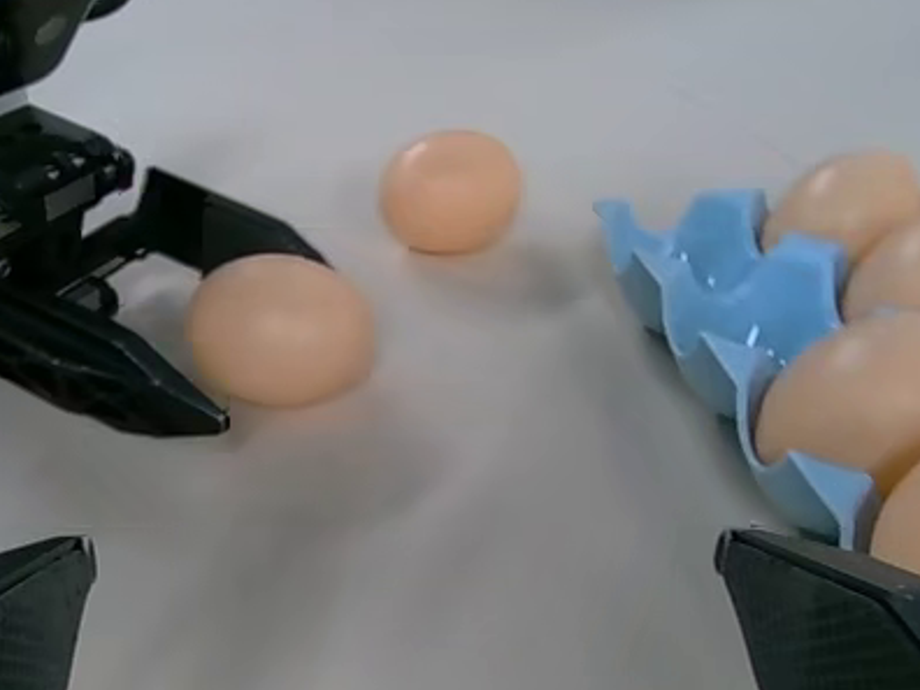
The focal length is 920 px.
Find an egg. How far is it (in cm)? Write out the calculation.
Location: (277, 321)
Endpoints: (187, 331), (372, 331)
Apparent span = 372 - 187 = 185 px
Real span ~ 5.1 cm
Depth = focal length * real span / apparent span = 920 * 5.1 / 185 = 25.4 cm
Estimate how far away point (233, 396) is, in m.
0.261
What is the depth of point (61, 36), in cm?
24.1
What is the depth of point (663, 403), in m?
0.269
